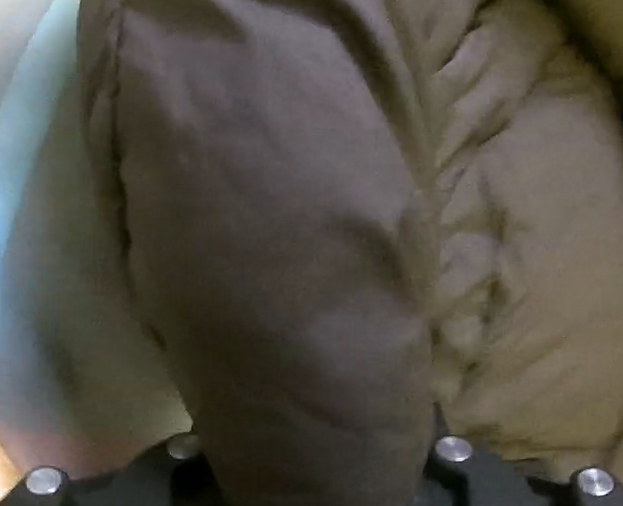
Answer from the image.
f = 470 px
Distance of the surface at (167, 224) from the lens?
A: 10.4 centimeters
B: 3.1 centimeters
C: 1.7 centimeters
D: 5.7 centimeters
D
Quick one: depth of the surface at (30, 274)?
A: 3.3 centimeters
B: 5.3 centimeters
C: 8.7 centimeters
C
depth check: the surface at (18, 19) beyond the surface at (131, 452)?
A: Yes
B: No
B
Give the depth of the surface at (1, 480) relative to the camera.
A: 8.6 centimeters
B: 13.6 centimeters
A
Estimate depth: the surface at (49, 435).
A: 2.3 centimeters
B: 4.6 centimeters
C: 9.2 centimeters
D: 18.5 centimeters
C
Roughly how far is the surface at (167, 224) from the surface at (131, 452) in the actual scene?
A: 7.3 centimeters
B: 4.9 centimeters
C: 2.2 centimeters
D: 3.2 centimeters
A
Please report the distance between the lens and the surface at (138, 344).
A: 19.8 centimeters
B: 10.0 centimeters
B
